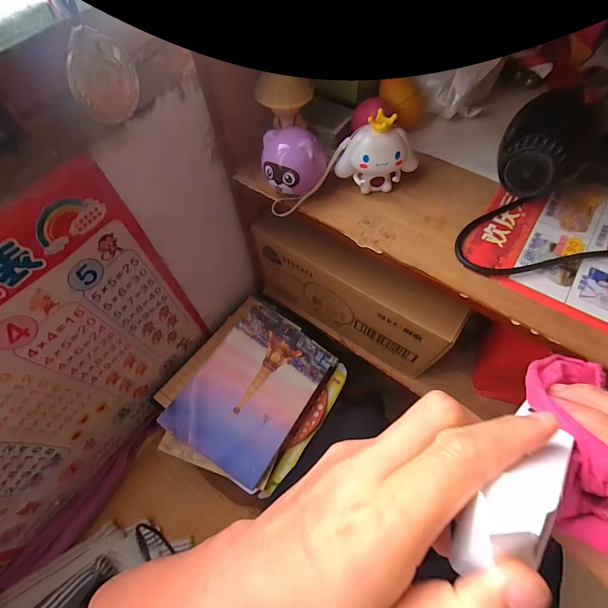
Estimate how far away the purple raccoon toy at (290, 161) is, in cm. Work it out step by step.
Endpoints: (295, 126), (295, 197)
True span ≈ 8.0 cm
Apparent span = 197 − 126 = 71 px
Focal length ≈ 320 px
Depth = focal length × true span / apparent span = 320 × 8.0 / 71 = 36.1 cm
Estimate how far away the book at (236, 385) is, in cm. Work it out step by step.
Endpoints: (298, 327), (195, 464)
True span ≈ 29.0 cm
Apparent span = √((298 − 195)² + (464 − 327)²) = 171 px
Depth = focal length × true span / apparent span = 320 × 29.0 / 171 = 54.3 cm
